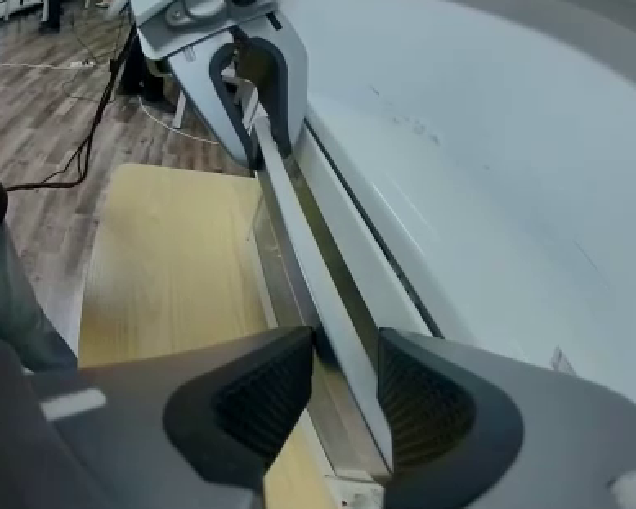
Question: Would the point at (x=218, y=211) be farther from the viewpoint than the point at (x=344, y=339)?
(A) No (B) Yes
Answer: B

Question: What's the camera depth reading for the handle located at (x=308, y=267)?
(A) 0.380 meters (B) 0.133 meters (C) 0.225 meters
Answer: B

Question: I'm trying to tell which is farther from the camera, the point at (x=456, y=336) or the point at (x=550, y=136).
(A) the point at (x=456, y=336) (B) the point at (x=550, y=136)
Answer: B

Question: Tell me the distance from the viewpoint to the point at (x=417, y=275).
(A) 0.202 meters (B) 0.087 meters (C) 0.307 meters (D) 0.133 meters
Answer: D

Question: ok so the point at (x=350, y=100) and the point at (x=479, y=81), which one is further away from the camera in this shot
(A) the point at (x=479, y=81) (B) the point at (x=350, y=100)
Answer: B

Question: Let me check the distance from the point at (x=218, y=211) to the handle located at (x=308, y=267).
(A) 0.257 meters (B) 0.363 meters
Answer: B

Question: Estimate the distance that separates the point at (x=344, y=339) and the point at (x=456, y=336).
(A) 0.059 meters (B) 0.263 meters (C) 0.097 meters (D) 0.160 meters
Answer: A

